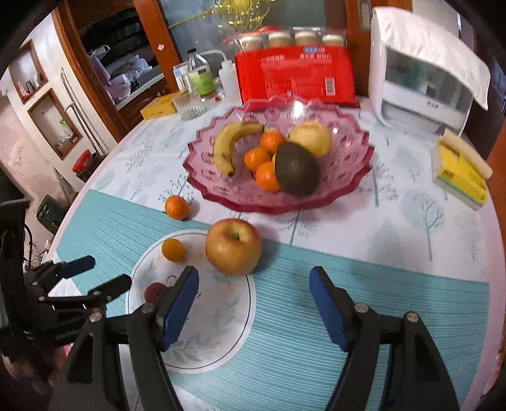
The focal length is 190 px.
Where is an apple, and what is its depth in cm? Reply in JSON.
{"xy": [232, 242], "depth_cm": 19.2}
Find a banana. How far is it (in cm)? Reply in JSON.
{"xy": [232, 131], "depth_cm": 29.4}
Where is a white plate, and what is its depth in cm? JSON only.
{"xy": [217, 328], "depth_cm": 20.0}
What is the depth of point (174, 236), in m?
0.281
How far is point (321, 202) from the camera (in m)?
0.182
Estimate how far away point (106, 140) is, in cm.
114.5
